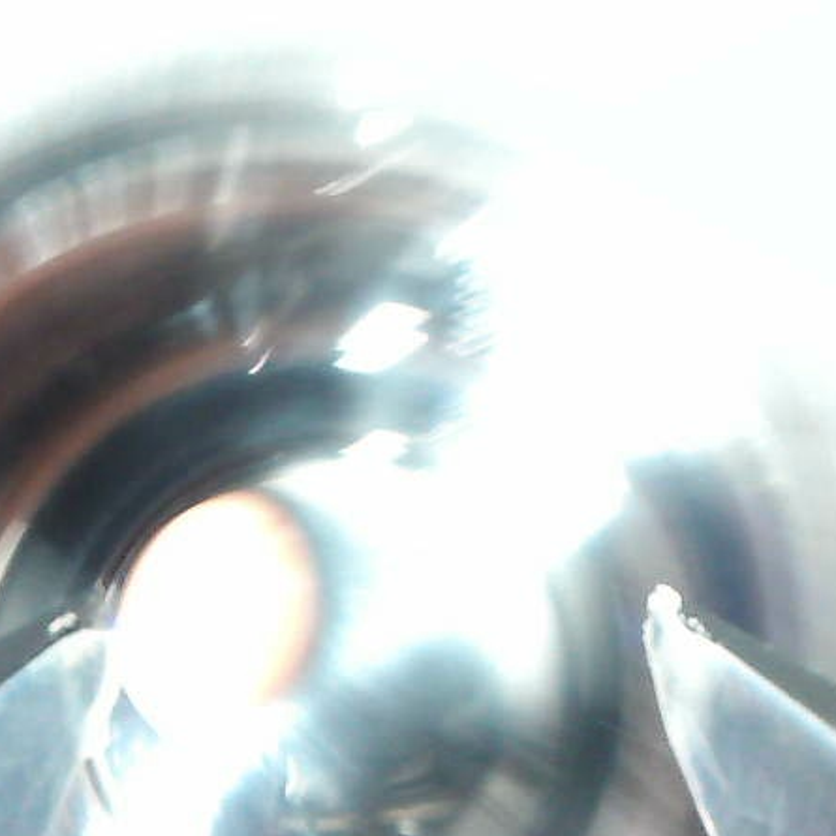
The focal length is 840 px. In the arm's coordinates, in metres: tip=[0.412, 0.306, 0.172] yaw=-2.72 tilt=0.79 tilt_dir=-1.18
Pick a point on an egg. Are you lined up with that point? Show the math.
Egg: pixel (220, 622)
Where the gripper would land if lowered vertically: (361, 709)
Gap right in the image ~ -0.043 m
Gap up in the image ~ 0.024 m
Image right, in the arm's axes = (cos(yaw), sin(yaw)) = (cos(-2.72), sin(-2.72)) = (-0.912, -0.409)
Image up, in the arm's axes = (-sin(yaw), cos(yaw)) = (0.409, -0.912)
Move = gap right * image right + gap up * image up = -0.043 * (-0.912, -0.409) + 0.024 * (0.409, -0.912) = (0.049, -0.004) m
New position = tip + move = (0.412, 0.306) + (0.049, -0.004) = (0.461, 0.302) m
Distance to move = sqrt(0.049**2 + (-0.004)**2) = 0.049 m
Lined up (within 0.02 m)? 0.049 >= 0.02, so no
